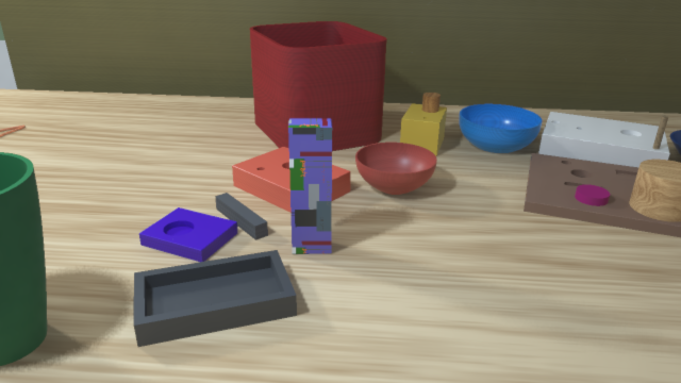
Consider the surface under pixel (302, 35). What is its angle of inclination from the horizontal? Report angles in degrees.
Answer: 90
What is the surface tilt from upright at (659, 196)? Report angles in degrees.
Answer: 0
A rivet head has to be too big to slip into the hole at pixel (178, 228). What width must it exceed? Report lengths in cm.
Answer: 2.7
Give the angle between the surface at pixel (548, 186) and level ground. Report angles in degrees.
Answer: 0
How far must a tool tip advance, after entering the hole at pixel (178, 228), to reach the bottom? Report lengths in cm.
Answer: 0.6
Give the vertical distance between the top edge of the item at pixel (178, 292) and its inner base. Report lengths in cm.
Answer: 1.2
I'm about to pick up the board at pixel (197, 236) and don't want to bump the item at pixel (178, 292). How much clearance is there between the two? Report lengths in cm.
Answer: 2.7
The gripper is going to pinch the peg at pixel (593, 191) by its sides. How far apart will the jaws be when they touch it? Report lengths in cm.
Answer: 3.1
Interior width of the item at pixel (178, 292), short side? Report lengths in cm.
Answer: 4.9
